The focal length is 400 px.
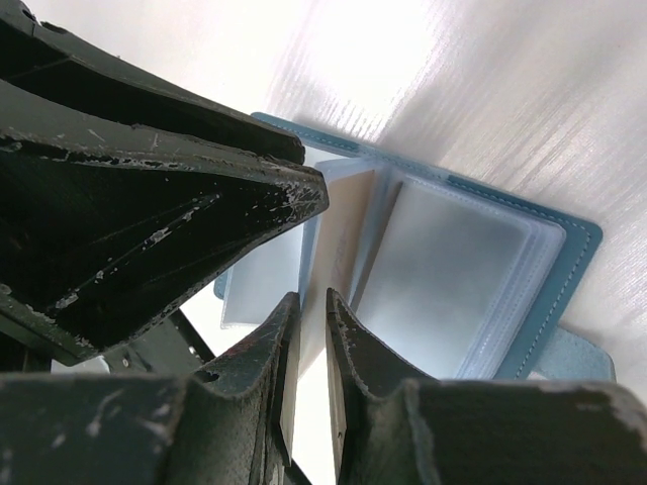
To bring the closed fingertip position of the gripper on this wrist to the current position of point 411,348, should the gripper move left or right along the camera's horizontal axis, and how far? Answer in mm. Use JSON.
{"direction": "right", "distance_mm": 45}

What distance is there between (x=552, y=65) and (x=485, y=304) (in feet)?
0.300

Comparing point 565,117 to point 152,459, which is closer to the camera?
point 152,459

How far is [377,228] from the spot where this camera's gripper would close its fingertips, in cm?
5.2

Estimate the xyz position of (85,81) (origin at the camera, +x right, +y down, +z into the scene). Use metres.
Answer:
(-0.059, -0.041, 0.098)

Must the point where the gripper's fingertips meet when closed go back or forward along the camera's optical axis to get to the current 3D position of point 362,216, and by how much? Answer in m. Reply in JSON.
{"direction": "forward", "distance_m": 0.030}

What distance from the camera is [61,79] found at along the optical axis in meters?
0.096

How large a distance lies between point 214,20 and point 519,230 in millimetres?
198

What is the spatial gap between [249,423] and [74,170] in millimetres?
71

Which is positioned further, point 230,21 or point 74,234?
point 230,21

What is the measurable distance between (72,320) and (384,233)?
0.419 feet

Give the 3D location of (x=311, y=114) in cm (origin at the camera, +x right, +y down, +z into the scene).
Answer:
(-0.6, -6.5, 19.7)

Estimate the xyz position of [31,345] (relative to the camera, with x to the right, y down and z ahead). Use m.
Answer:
(-0.072, 0.024, 0.096)

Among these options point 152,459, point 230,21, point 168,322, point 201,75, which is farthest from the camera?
point 168,322

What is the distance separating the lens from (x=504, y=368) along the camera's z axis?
161 mm

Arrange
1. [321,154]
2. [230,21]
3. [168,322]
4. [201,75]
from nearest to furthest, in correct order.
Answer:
[321,154]
[230,21]
[201,75]
[168,322]

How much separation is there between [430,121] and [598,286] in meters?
0.088

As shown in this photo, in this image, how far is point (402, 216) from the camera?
0.583 ft

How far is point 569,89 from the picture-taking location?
13.4 cm

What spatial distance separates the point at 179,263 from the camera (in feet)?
0.378

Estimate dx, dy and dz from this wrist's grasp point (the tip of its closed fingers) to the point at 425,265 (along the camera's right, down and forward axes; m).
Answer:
(0.048, -0.012, 0.025)

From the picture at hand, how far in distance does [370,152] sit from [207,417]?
0.519 ft

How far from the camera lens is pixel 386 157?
177mm

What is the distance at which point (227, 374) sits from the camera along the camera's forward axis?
0.245 feet

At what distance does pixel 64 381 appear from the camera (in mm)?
33

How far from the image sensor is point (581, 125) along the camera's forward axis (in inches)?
5.27

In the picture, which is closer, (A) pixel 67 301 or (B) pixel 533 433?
(B) pixel 533 433
